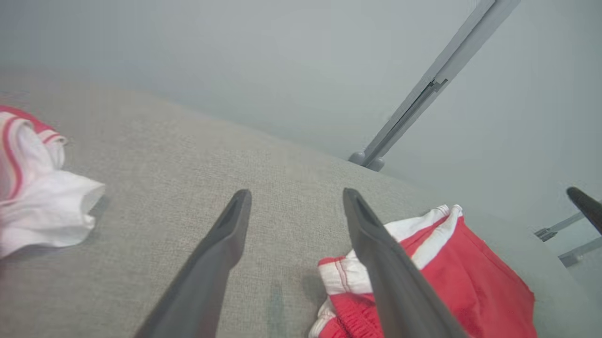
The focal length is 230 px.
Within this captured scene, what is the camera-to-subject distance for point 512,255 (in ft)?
1.224

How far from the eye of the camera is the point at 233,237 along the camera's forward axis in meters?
0.080

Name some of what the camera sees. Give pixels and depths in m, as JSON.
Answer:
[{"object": "milky wall", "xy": [235, 56], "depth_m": 0.473}]

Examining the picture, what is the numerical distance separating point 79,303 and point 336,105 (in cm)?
55.3

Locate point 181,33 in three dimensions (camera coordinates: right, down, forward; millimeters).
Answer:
(-235, -287, 438)

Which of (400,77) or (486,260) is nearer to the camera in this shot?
(486,260)

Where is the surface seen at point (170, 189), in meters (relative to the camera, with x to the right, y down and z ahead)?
(-0.111, 0.008, 0.194)

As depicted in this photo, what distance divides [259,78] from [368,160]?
15.76 inches

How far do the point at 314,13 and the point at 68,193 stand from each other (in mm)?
469

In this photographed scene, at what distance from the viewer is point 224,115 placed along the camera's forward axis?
22.33 inches

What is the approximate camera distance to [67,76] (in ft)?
0.816

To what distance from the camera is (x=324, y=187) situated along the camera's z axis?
284 millimetres

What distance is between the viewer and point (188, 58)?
0.471 metres

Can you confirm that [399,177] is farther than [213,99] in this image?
Yes

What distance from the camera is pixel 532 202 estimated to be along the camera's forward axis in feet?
2.814

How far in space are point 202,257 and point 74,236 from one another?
0.408 feet

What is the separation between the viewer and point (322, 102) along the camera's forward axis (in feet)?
1.831
